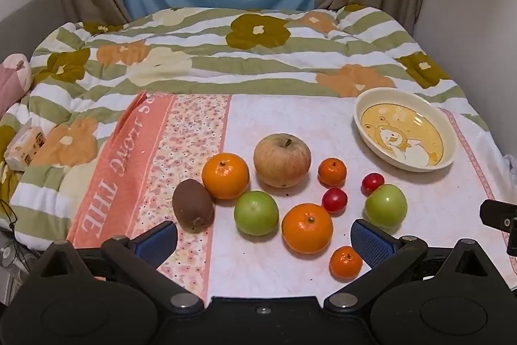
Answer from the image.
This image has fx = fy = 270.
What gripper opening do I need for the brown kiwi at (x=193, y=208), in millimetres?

approximately 48 millimetres

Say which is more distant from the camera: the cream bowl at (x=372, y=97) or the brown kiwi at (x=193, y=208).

the cream bowl

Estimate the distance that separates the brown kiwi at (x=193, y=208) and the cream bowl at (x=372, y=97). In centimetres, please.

approximately 36.1 centimetres

